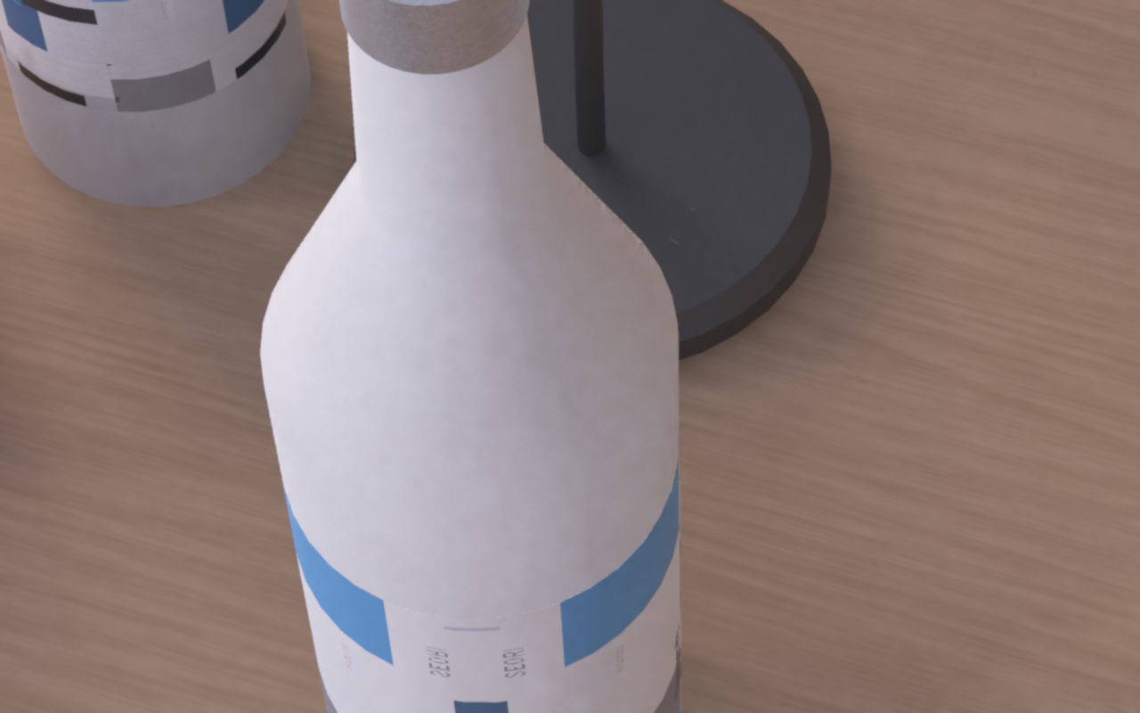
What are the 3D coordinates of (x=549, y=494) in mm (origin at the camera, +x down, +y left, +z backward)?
(24, 4, -607)

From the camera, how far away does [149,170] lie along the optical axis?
0.86m

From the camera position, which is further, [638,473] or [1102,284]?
[1102,284]

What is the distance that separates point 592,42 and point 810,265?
85 mm

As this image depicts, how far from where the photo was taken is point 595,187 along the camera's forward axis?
2.796 ft

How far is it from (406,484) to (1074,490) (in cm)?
26.3

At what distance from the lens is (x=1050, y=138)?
878 mm

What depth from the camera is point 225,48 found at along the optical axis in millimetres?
834

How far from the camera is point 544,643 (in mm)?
650

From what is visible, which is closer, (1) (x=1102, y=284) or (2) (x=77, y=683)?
(2) (x=77, y=683)

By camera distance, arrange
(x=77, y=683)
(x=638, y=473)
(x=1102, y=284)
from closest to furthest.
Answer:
(x=638, y=473) → (x=77, y=683) → (x=1102, y=284)

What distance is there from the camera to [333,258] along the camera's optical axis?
23.40 inches

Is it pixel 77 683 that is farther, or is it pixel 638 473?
pixel 77 683

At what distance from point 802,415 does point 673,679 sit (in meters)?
0.14

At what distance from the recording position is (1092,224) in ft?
2.83

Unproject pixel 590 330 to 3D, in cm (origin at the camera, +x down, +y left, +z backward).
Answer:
(-0.5, -0.4, -59.8)

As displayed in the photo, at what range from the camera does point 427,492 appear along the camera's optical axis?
605 mm

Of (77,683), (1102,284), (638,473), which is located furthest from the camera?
(1102,284)

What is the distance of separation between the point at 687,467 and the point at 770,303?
4.8cm

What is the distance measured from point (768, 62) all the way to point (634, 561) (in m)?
0.25

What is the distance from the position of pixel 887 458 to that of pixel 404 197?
0.937 ft

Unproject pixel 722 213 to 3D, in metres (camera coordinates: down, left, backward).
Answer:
(-0.035, -0.037, -0.847)

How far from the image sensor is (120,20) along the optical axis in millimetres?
812
